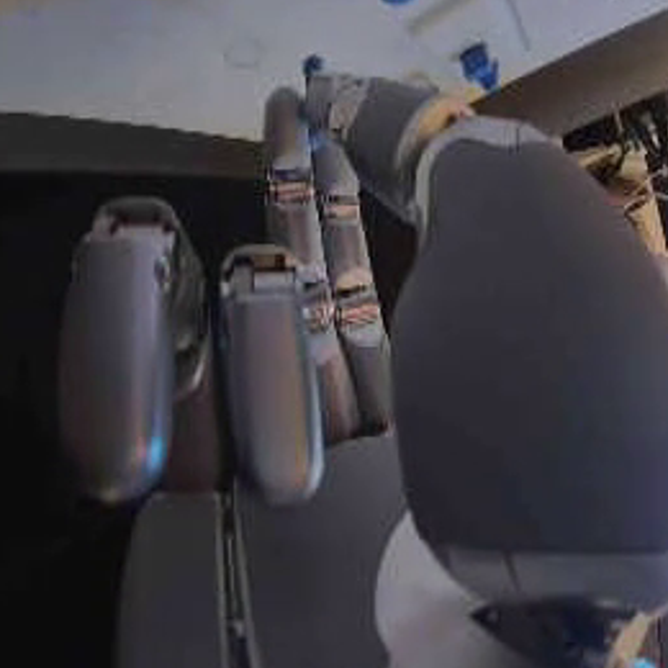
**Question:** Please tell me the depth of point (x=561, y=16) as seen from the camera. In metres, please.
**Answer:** 0.168

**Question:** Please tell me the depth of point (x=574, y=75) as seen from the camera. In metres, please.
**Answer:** 0.278

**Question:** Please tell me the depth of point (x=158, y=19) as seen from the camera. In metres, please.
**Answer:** 0.127

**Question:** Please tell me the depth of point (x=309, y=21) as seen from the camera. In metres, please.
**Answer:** 0.157

